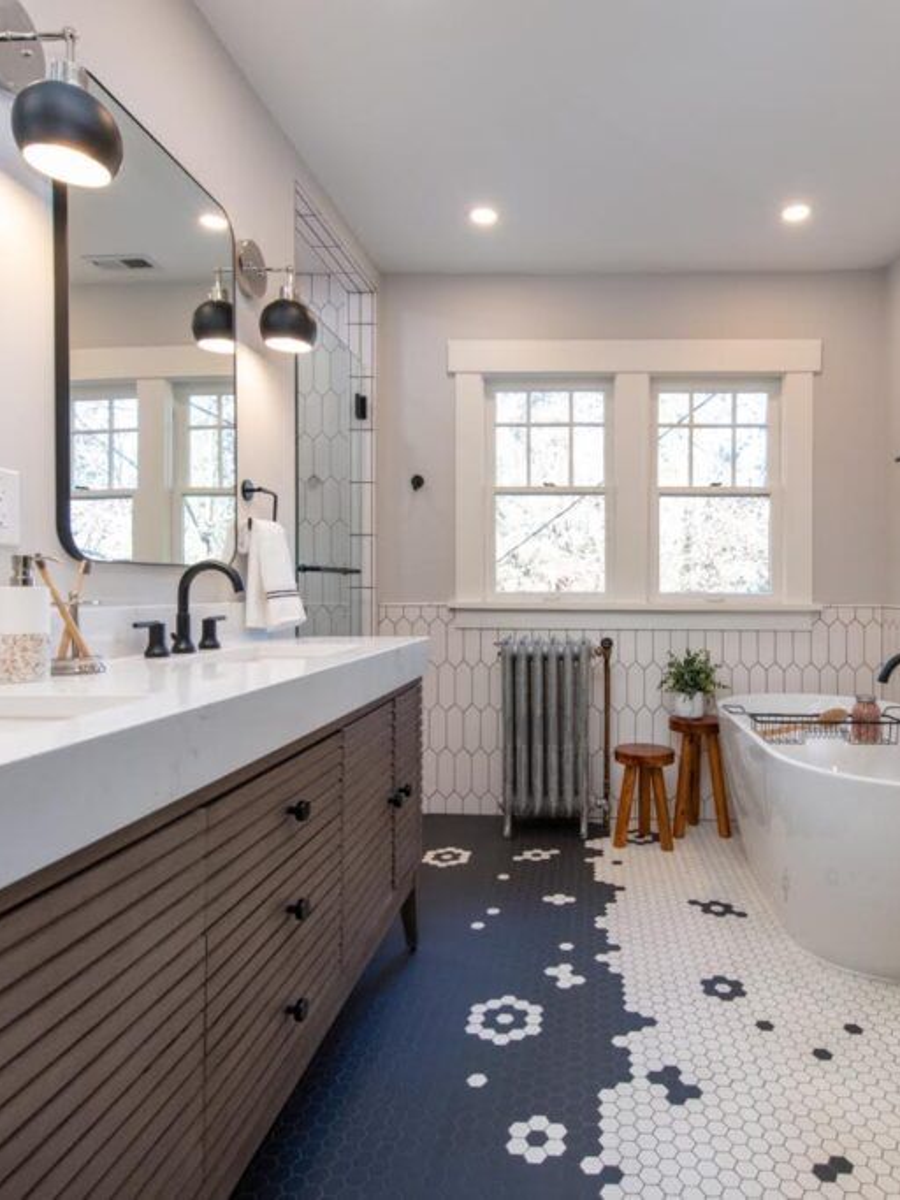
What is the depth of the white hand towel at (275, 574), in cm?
199.3
